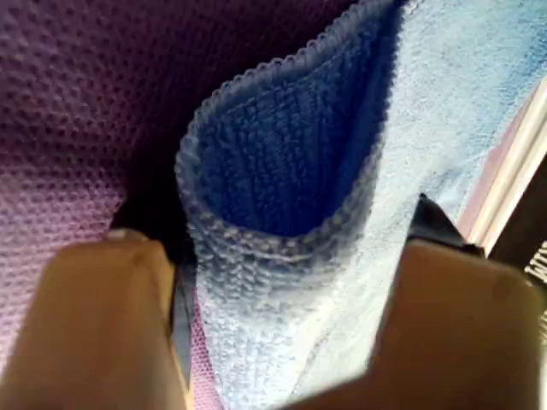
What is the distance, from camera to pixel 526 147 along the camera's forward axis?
1.135ft
